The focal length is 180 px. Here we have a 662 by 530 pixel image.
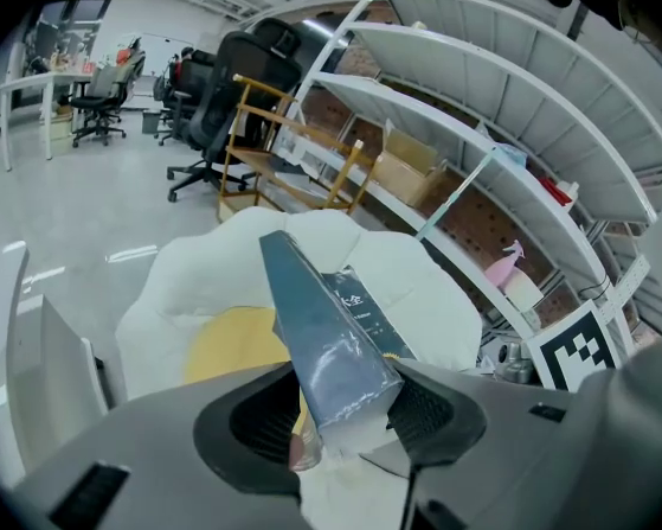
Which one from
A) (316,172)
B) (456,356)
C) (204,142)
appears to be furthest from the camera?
(316,172)

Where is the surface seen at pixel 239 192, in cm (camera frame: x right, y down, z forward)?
(-55.6, -44.1, 99.8)

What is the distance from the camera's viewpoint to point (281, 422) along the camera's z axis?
70 millimetres

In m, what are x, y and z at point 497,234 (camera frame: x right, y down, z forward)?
(1.139, -0.223, 0.945)

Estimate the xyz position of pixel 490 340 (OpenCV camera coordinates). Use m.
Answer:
(1.210, 0.572, 1.010)

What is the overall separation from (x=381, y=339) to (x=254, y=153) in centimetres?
106.9

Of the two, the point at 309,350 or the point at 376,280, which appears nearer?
the point at 309,350

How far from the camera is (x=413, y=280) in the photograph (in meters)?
0.403

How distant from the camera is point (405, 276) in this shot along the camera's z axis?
0.413 meters

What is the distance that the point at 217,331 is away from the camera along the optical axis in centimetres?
36.2

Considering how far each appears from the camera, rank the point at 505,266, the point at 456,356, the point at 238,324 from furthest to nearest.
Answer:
the point at 505,266, the point at 238,324, the point at 456,356

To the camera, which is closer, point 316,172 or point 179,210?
point 179,210

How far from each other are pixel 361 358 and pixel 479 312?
1.534 metres

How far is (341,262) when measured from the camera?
19.41 inches

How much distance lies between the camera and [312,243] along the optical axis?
1.624 feet

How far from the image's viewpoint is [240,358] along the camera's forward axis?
34.9 cm

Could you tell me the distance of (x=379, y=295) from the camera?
423mm

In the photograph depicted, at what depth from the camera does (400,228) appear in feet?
4.416

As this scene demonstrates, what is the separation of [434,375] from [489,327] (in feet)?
5.139

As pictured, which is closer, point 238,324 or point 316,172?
point 238,324

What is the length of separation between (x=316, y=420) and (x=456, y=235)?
1423 mm

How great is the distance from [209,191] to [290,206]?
0.653m

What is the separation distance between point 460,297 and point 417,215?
1.492ft
